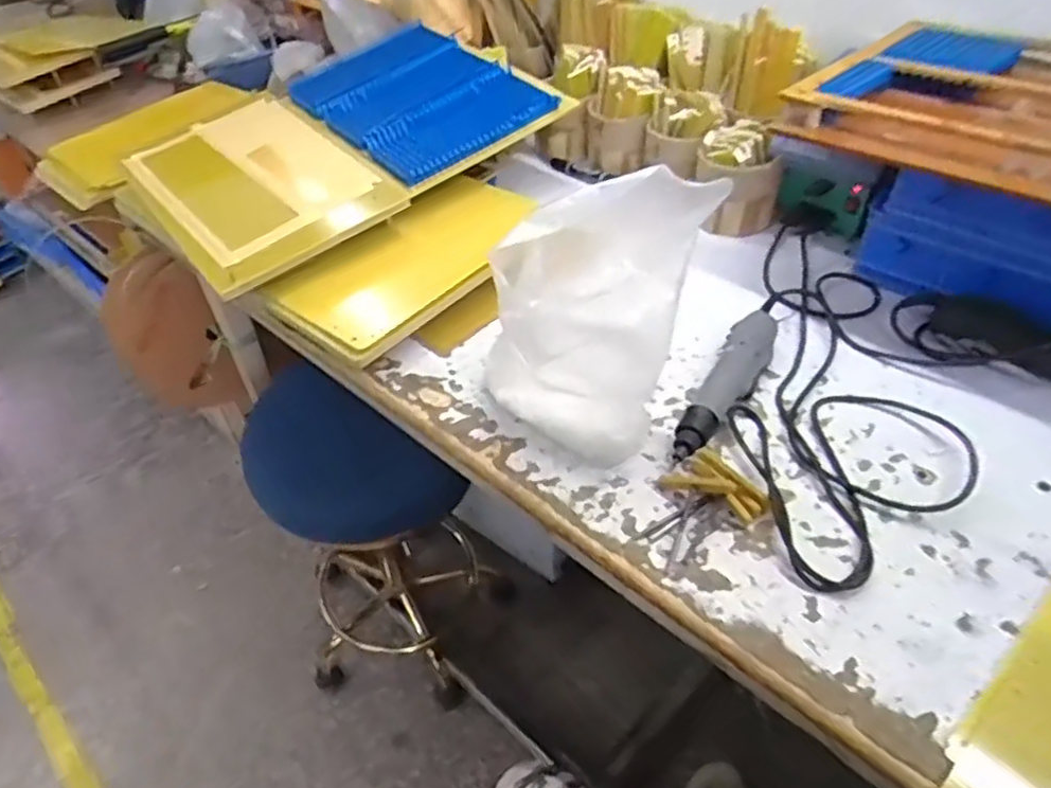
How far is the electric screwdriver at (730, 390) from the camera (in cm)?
68.3
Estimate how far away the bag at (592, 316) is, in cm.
60.5
